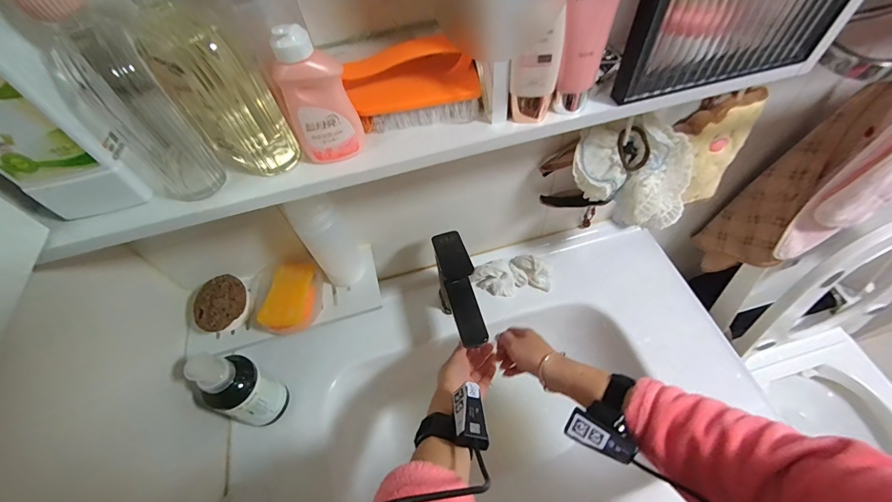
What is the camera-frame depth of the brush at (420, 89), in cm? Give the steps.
Edge pixels: (343, 83), (480, 83)
Real span across the line of sight ≈ 12.8 cm
Span in pixels = 480 - 343 = 137 px
Focal length ≈ 380 px
Depth = focal length · real span / span in pixels = 380 · 12.8 / 137 = 35.5 cm
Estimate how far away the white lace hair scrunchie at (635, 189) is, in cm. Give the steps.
Edge pixels: (571, 171), (692, 171)
Real span across the line of sight ≈ 16.7 cm
Span in pixels = 692 - 571 = 121 px
Depth = focal length · real span / span in pixels = 380 · 16.7 / 121 = 52.4 cm
